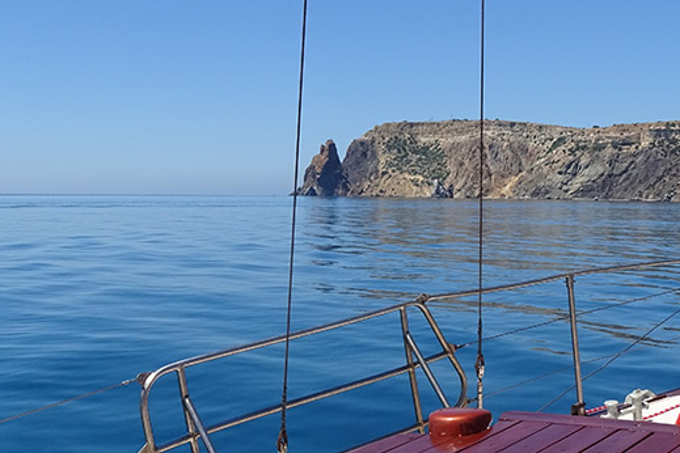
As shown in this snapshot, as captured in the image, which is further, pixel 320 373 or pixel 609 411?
pixel 320 373

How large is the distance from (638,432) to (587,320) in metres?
11.5

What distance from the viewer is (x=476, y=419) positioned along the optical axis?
3.84 metres

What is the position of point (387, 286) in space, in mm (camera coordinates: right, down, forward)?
(1085, 1379, 19170)

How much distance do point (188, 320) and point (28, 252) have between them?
1464 centimetres

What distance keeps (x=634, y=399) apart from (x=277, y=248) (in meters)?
24.9

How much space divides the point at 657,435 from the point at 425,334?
29.5 feet

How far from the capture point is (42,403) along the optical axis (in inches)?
332

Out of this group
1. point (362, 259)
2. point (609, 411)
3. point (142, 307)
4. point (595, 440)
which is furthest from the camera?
point (362, 259)

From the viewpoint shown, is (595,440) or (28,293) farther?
(28,293)

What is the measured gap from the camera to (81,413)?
8.10 meters

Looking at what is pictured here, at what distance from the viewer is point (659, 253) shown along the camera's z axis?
28839 millimetres

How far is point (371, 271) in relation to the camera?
74.3 feet

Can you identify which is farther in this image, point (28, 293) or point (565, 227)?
point (565, 227)

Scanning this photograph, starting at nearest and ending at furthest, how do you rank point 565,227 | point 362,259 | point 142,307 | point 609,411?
point 609,411 → point 142,307 → point 362,259 → point 565,227

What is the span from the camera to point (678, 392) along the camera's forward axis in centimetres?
610

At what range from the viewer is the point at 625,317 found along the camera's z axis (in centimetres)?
1484

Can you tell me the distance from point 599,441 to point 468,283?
1619 cm

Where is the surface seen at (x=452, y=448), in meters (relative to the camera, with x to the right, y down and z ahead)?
(0.49, 0.97, 3.61)

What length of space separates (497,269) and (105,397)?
1601cm

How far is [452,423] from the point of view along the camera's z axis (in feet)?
12.5

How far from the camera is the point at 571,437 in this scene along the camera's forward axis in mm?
3713

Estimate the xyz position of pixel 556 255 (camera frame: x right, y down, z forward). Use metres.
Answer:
(7.22, 1.00, 27.85)
